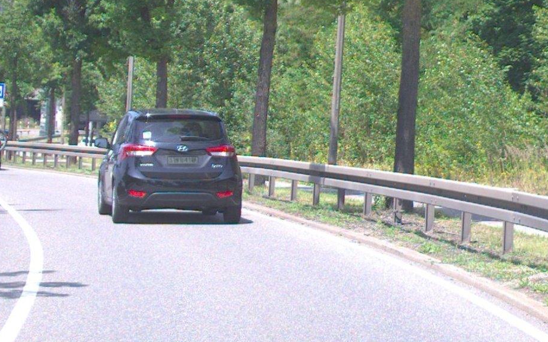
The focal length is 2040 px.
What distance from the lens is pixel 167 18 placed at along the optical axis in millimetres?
53430

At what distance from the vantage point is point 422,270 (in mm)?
19347

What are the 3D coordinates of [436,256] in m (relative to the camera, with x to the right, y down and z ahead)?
(1.65, 0.86, 20.68)

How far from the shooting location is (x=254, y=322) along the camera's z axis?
48.9ft

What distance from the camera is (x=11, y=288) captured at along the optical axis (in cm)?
1769

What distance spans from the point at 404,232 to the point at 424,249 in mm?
2555

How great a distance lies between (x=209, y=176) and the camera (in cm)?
2723

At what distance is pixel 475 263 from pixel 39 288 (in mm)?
4351

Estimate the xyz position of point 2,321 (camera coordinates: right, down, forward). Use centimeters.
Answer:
(-198, 110, 1506)

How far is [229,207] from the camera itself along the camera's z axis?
27.4 metres

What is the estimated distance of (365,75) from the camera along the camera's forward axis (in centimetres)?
5859

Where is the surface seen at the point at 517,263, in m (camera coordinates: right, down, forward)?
(2.25, 0.85, 18.80)

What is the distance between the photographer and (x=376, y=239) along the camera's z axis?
24.1 meters

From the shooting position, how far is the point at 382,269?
19.8 meters
